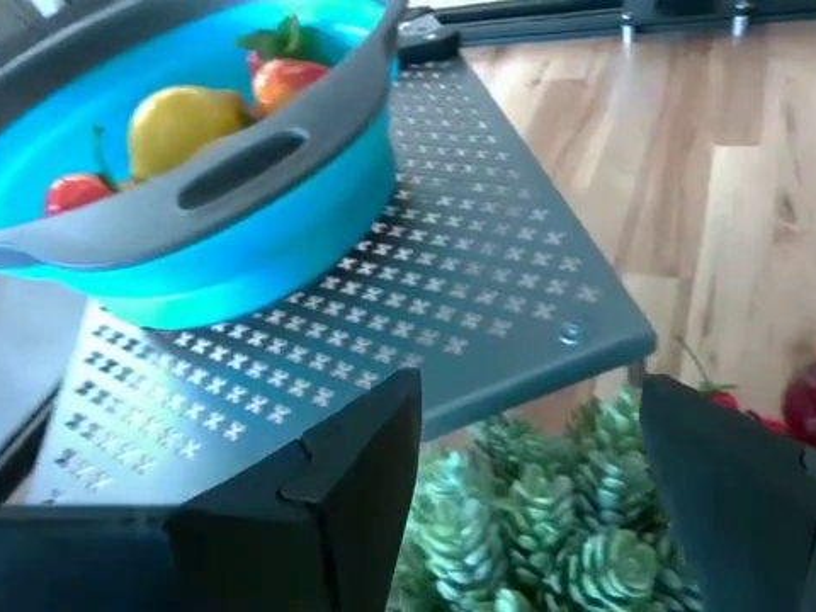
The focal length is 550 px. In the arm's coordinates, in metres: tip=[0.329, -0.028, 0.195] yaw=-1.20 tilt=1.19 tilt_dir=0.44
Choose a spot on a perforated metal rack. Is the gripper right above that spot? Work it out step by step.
Perforated metal rack: at (473, 294)
Spot straight below the gripper: (553, 519)
Gap right in the picture ≈ -0.021 m
Gap up in the picture ≈ 0.087 m
Picture right, in the arm's axes = (cos(yaw), sin(yaw)) = (cos(-1.20), sin(-1.20)) = (0.362, -0.932)
Picture up, in the arm's axes = (-sin(yaw), cos(yaw)) = (0.932, 0.362)
Move = gap right · picture right + gap up · picture up = -0.021 · (0.362, -0.932) + 0.087 · (0.932, 0.362) = (0.073, 0.051) m
New position = tip + move = (0.329, -0.028) + (0.073, 0.051) = (0.402, 0.023) m
Length of the move = √(0.073² + 0.051²) = 0.089 m
Lined up (within 0.02 m)? 0.089 ≥ 0.02, so no
